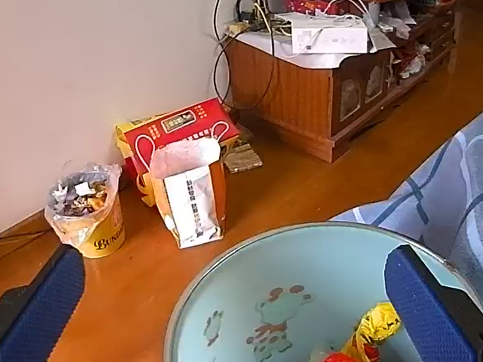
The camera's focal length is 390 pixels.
Across the image, toward the paper bag at pixel (186, 170), which way does the pale blue bin at pixel (291, 293) need to go? Left or right? -> Left.
would the pale blue bin at pixel (291, 293) travel farther from the camera or closer to it on its way to the paper bag at pixel (186, 170)? -> Farther.
Image-space vertical direction needed to move the paper bag at pixel (186, 170) onto the pale blue bin at pixel (291, 293): up or down? -> Down.
Estimate the width of the paper bag at pixel (186, 170): is it above 100 millimeters? -> Yes.
